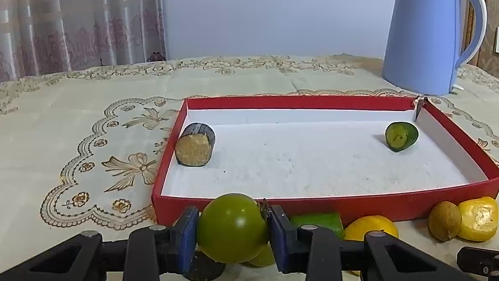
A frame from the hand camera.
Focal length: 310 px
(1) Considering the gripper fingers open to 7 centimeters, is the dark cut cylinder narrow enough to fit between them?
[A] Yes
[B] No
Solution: A
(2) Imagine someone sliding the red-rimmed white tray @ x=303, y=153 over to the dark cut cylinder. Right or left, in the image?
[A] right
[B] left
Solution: B
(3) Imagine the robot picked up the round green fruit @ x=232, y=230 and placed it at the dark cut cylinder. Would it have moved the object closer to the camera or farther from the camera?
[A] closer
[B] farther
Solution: B
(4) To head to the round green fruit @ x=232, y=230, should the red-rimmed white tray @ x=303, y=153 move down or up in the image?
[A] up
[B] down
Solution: B
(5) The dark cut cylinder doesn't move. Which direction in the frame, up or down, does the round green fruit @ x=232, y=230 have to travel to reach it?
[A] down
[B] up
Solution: B
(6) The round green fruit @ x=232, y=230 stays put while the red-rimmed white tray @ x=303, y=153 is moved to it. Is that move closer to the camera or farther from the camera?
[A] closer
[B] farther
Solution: A
